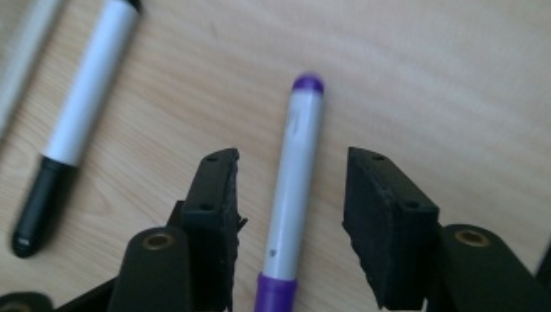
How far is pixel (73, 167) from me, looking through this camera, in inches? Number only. 6.7
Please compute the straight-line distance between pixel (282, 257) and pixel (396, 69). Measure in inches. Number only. 4.0
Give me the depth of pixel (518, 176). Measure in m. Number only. 0.167
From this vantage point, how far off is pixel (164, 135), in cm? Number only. 17.5
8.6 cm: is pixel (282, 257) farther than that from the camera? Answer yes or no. Yes
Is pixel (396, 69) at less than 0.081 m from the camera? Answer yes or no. No
